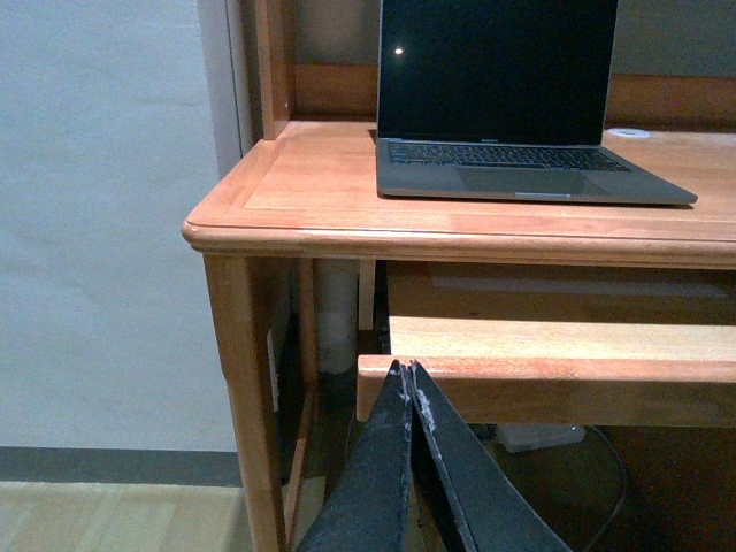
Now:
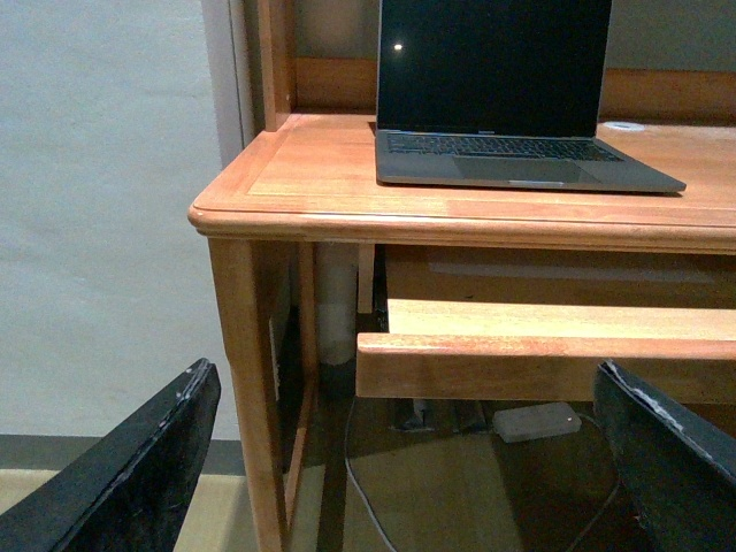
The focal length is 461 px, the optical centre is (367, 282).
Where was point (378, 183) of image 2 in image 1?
[379, 195]
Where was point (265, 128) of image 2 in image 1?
[263, 136]
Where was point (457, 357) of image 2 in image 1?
[462, 381]
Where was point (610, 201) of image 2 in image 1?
[619, 214]
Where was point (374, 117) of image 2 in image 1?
[374, 125]
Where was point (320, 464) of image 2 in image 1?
[320, 474]
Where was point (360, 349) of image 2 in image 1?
[361, 371]
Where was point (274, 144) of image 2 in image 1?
[272, 153]
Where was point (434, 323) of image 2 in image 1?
[437, 343]
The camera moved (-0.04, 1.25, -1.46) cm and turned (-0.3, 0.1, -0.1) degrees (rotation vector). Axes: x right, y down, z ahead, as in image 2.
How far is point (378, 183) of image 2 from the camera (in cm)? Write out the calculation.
Match in image 1: (379, 195)
Lens distortion: small
Corrected for the turn = (379, 195) rotated by (0.3, -0.1, 0.1) degrees = (378, 193)
Parallax in y = 193 - 183 = 10 px
Pixels from centre = 193 - 282 = -89 px
Depth = (focal length · move down - pixels from centre · move ahead) / parallax = (461 · 1.25 - (-89) · (-1.46)) / 10 = (576.25 - 129.94) / 10 = 446.31 / 10 = 44.6 cm
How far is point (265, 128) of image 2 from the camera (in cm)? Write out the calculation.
Match in image 1: (263, 136)
Lens distortion: small
Corrected for the turn = (263, 136) rotated by (0.3, -0.1, 0.1) degrees = (262, 133)
Parallax in y = 133 - 128 = 5 px, too small to triangulate
Estimated depth ≈ 66.7 cm
